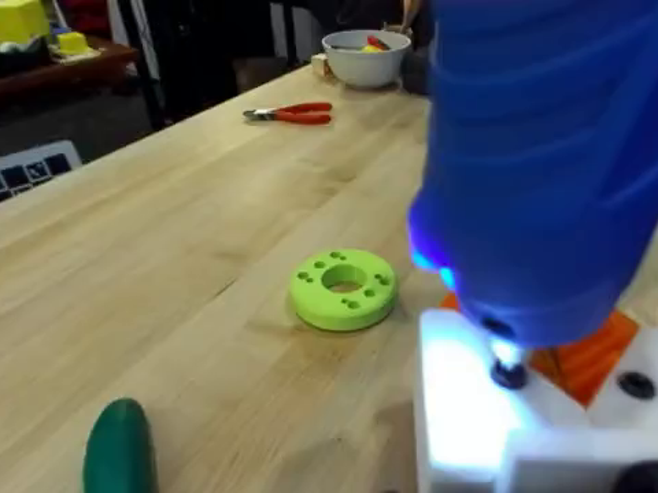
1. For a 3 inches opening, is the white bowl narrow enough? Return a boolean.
false
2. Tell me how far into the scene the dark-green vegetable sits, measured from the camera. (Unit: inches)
approx. 11.1 inches
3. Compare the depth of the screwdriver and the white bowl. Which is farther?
the white bowl
